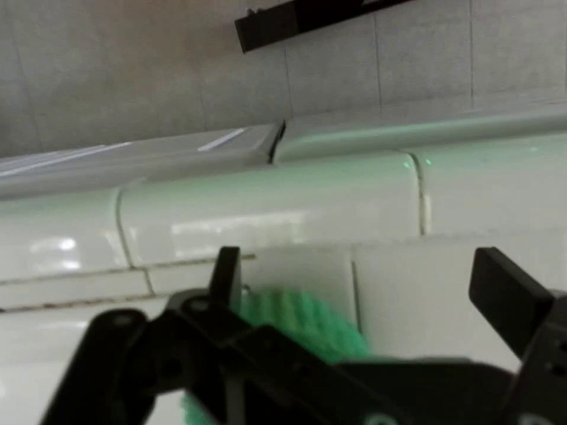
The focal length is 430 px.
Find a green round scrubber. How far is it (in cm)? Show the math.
Position in the image: (286, 309)
Edge pixels: (247, 293), (369, 353)
Apparent size = sqrt((369 - 247)^2 + (353 - 293)^2) = 136 px
Actual size: about 6.9 cm
Depth = focal length * actual size / apparent size = 430 * 6.9 / 136 = 21.8 cm
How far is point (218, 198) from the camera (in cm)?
22.5
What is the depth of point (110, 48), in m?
1.120
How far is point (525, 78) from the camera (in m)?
1.061
